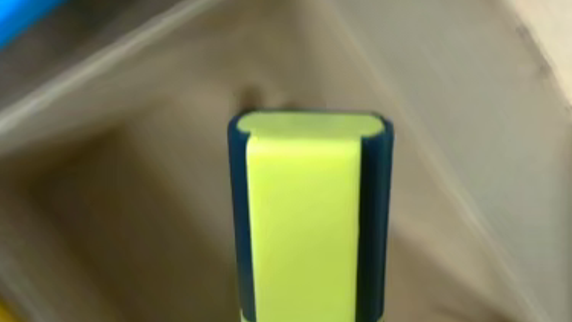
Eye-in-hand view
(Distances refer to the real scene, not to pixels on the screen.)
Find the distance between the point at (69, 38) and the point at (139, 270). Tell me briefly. Close to 4.7 inches.
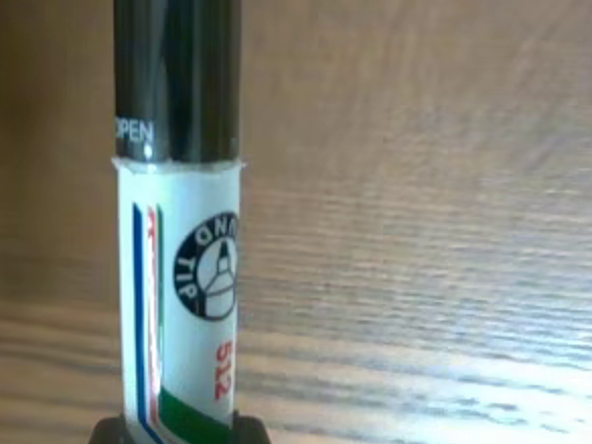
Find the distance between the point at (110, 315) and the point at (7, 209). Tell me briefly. Close to 1.5 inches.
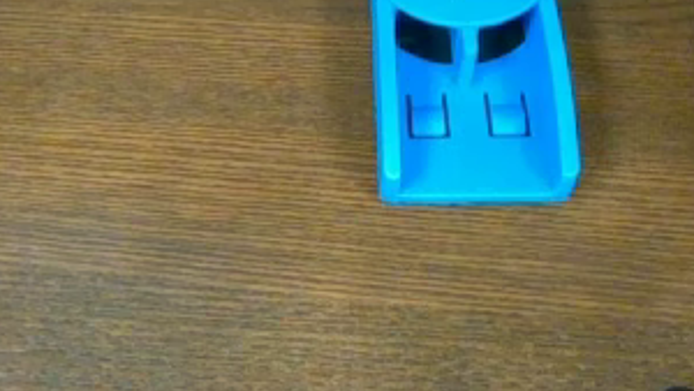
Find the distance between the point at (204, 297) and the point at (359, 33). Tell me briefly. Close to 4.0 inches.
